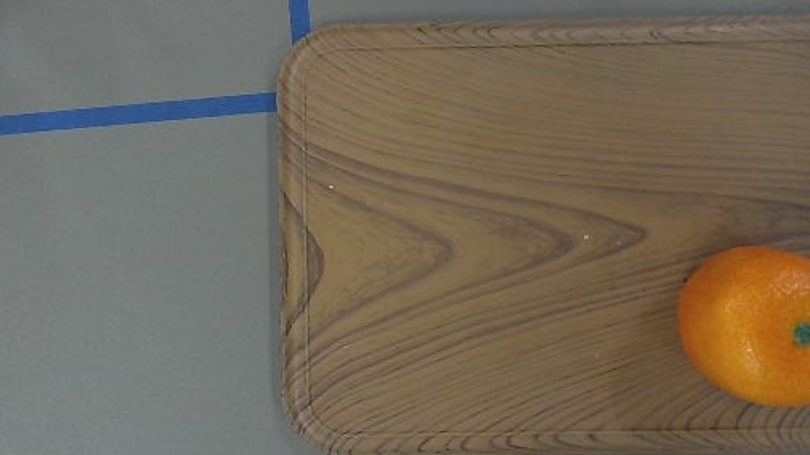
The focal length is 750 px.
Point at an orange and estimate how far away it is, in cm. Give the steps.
Position in the image: (759, 310)
Opposite edges: (758, 247), (758, 402)
Apparent span = 402 - 247 = 155 px
Real span ≈ 6.9 cm
Depth = focal length · real span / apparent span = 750 · 6.9 / 155 = 33.4 cm
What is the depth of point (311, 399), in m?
0.375
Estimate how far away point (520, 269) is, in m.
0.373
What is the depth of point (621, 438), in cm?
37.0
